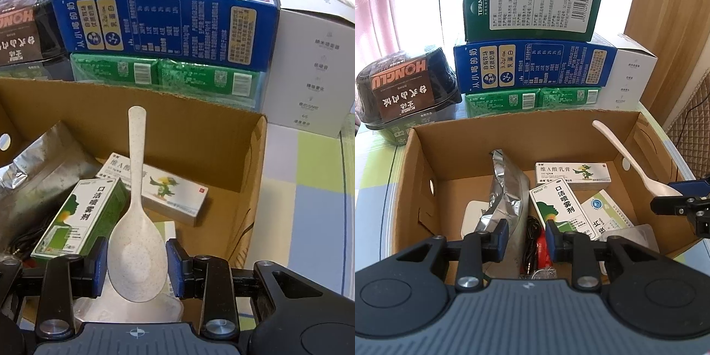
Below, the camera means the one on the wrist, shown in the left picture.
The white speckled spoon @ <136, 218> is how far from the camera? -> 0.142 meters
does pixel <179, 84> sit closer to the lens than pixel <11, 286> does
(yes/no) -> no
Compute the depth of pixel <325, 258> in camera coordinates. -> 0.276 meters
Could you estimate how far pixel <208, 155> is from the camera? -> 0.285 meters
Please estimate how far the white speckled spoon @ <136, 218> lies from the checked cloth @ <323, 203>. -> 0.267 meters
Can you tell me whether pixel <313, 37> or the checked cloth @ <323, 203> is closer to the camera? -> pixel <313, 37>
